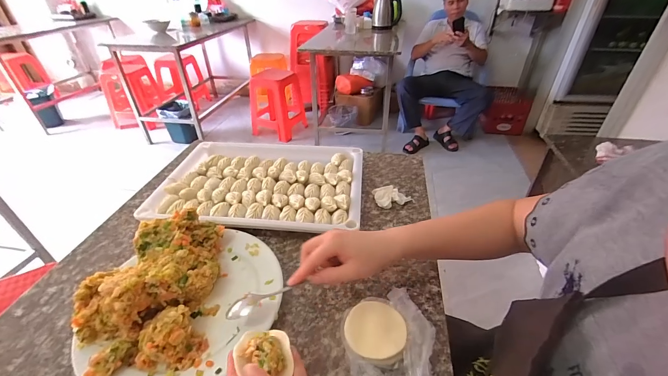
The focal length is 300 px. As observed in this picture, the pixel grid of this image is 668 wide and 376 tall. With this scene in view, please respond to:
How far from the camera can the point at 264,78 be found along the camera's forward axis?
2132mm

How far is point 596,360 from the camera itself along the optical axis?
0.23m

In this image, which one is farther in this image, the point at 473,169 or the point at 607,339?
the point at 473,169

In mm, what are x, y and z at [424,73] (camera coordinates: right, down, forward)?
(688, -868, 2290)

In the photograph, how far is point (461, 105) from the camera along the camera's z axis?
2.04 meters

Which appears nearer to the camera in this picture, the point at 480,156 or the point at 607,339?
the point at 607,339

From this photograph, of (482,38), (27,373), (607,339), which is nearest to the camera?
(607,339)

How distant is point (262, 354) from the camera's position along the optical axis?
11.90 inches

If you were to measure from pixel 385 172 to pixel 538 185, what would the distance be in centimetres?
115.5

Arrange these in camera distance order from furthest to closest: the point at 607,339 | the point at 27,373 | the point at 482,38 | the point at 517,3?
the point at 482,38 → the point at 517,3 → the point at 27,373 → the point at 607,339

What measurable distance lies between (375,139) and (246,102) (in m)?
1.23

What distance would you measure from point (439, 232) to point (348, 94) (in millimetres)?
2147

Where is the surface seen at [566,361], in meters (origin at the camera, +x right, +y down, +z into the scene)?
(0.197, 0.147, 0.255)

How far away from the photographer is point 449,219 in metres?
0.42

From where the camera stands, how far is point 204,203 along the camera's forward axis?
52.3cm

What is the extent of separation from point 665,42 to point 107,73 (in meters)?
3.28

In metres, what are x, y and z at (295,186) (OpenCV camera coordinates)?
(-0.073, -0.003, 0.573)

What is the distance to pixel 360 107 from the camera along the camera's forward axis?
231.6 cm

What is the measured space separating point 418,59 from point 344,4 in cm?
73.0

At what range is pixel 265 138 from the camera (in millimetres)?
2525

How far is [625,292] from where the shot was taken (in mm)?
227

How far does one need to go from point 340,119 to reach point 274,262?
1986 millimetres

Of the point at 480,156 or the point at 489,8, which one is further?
the point at 489,8
